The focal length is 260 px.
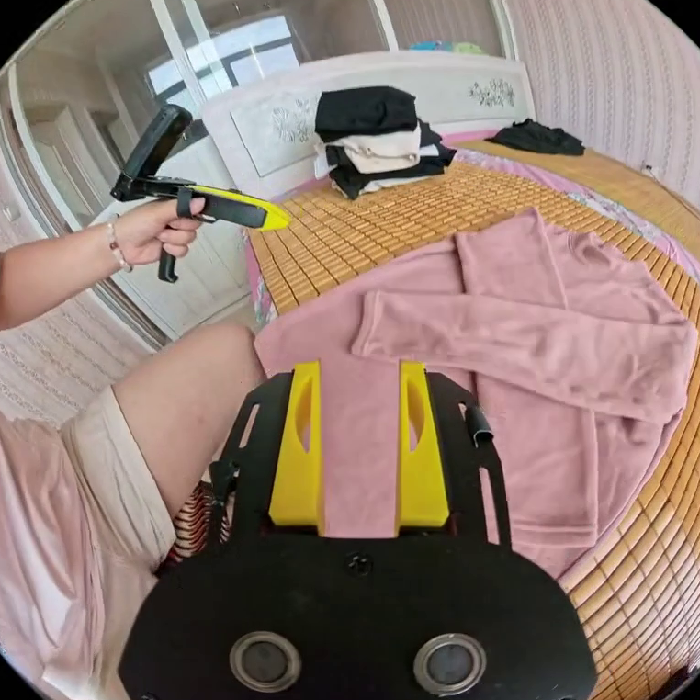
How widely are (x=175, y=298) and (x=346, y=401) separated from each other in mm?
1517

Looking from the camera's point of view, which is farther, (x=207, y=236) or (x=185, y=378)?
(x=207, y=236)

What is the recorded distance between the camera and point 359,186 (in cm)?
66.4

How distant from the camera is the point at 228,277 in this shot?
139.4 cm

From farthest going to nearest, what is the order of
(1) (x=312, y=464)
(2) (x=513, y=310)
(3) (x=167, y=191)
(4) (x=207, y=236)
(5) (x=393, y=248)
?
1. (4) (x=207, y=236)
2. (5) (x=393, y=248)
3. (2) (x=513, y=310)
4. (3) (x=167, y=191)
5. (1) (x=312, y=464)

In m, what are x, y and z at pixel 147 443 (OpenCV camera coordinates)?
(-0.245, 0.108, 0.242)

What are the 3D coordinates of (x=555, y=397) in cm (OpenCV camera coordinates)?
(22.5, 4.9, 22.6)

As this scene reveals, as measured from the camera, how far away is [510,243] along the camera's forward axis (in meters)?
0.408

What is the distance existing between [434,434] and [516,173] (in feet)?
3.259

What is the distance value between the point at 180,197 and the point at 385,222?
0.452 m

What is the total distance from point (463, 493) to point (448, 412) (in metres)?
0.031

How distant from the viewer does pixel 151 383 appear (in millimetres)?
288

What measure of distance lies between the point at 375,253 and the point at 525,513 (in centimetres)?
47.1

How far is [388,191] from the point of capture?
2.281 ft

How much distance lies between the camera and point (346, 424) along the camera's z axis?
27.9 centimetres

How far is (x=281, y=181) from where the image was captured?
38.49 inches

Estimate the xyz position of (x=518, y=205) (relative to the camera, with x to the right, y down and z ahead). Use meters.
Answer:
(0.411, -0.364, 0.501)

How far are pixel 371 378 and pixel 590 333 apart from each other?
31.0 centimetres

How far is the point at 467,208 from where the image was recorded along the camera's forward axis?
52.2 cm

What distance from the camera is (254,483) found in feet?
0.213

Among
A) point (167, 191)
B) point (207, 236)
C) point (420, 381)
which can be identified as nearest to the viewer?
point (420, 381)

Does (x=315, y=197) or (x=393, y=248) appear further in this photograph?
(x=315, y=197)

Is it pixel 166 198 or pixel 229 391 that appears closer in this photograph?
pixel 166 198
